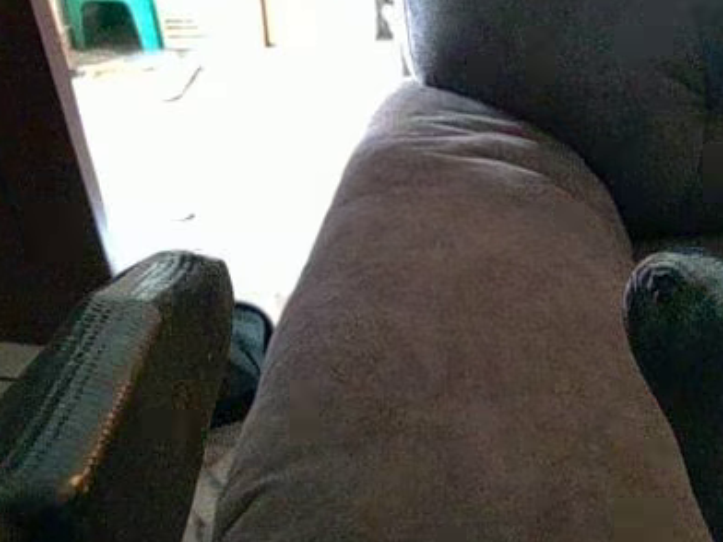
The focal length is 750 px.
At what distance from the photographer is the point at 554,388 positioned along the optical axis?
407 mm

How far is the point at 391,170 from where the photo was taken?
627mm

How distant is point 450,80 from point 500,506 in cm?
51.3

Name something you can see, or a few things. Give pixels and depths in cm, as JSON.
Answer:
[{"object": "sofa armrest", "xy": [452, 400], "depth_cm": 38.7}]

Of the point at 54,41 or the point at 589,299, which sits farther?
the point at 54,41

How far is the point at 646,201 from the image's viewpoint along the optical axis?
2.442ft

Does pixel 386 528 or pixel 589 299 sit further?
pixel 589 299

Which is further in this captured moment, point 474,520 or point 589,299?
point 589,299

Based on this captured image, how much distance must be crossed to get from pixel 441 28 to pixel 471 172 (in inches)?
8.35

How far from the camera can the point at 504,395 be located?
394 millimetres

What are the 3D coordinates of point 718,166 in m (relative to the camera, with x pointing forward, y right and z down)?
(0.726, 0.354, -0.104)

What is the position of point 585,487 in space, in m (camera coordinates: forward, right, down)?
(0.363, 0.108, 0.104)

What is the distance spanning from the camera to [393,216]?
550 millimetres

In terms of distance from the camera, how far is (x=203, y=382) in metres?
0.09

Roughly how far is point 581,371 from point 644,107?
38.9cm

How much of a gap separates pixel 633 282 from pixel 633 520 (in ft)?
0.97

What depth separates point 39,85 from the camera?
0.98 metres

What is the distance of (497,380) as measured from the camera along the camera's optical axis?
0.40 meters
